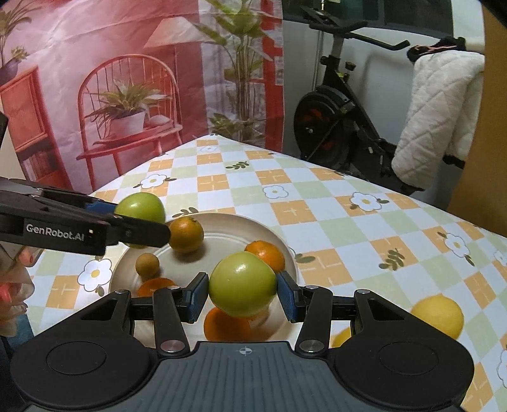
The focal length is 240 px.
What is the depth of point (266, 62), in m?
0.884
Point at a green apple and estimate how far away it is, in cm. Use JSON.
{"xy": [241, 289], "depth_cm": 12.9}
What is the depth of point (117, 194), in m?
0.412
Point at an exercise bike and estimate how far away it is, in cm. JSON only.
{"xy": [336, 136], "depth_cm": 110.5}
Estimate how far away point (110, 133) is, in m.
0.783
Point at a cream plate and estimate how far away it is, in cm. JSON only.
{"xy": [227, 234], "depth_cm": 29.7}
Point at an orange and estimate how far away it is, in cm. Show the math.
Location: (265, 251)
Opposite edges: (252, 242), (285, 266)
Size in the image = √((285 - 252)² + (266 - 242)²) = 41 px
Actual size ≈ 4.1 cm
Depth = focal length · actual size / size in the image = 240 · 4.1 / 41 = 24.0 cm
